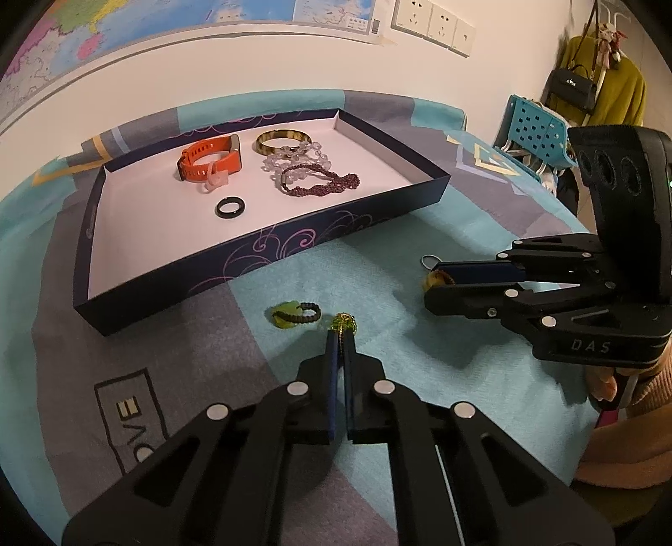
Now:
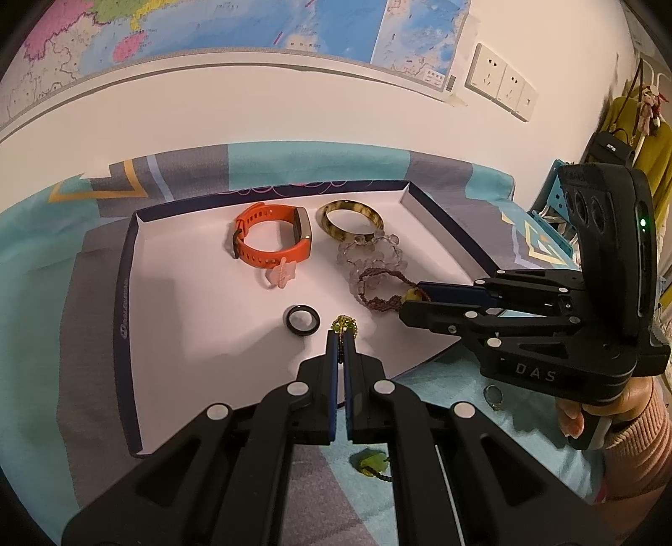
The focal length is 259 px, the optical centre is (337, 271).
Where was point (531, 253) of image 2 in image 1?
[479, 163]
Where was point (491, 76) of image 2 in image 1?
[417, 16]
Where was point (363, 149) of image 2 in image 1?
[297, 92]
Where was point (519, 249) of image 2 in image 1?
[463, 159]
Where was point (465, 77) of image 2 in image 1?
[390, 20]
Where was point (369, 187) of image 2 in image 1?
[300, 117]
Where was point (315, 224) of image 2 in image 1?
[250, 149]
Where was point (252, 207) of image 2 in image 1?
[195, 144]
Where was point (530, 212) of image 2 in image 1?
[493, 149]
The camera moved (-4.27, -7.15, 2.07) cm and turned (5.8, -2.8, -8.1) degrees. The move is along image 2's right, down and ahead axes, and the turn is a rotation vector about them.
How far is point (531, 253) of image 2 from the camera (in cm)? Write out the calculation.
In image 1: (479, 163)
Lens distortion: too large to triangulate
Estimated depth ~ 31.6 cm
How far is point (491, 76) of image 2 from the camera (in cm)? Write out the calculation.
In image 1: (417, 16)
Lens distortion: too large to triangulate
Estimated depth ~ 28.6 cm
